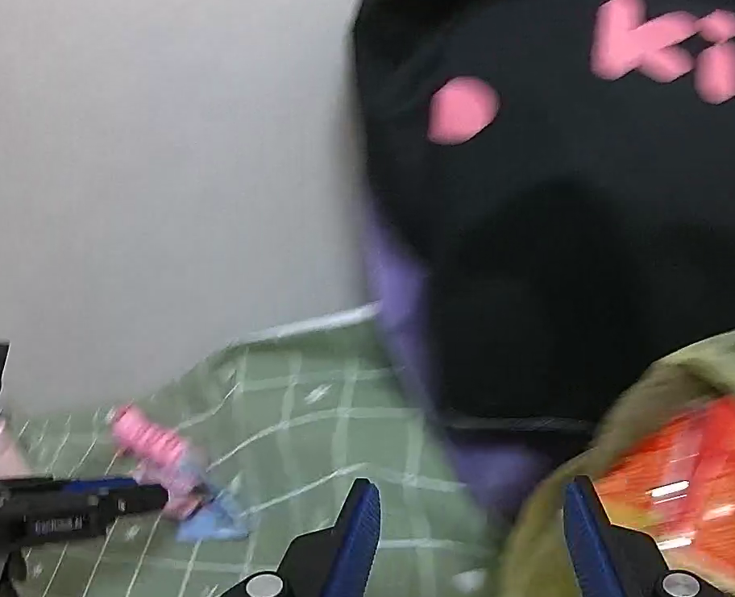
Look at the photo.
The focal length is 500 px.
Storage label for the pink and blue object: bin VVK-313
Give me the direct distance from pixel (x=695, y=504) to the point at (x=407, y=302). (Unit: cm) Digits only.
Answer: 21.2
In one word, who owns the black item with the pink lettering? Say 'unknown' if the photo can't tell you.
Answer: Unknown
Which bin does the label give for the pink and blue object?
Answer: Bin VVK-313
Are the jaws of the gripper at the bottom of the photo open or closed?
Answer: They are open.
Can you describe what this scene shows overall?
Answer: A green cloth with a pattern of pale lines lies in front of a plain light wall. A large black item with pink lettering and a purple part takes up much of the view, and an olive-green item with something shiny and orange-red in it is at the right. There is also a small pink and light blue object on the left, near a dark device.
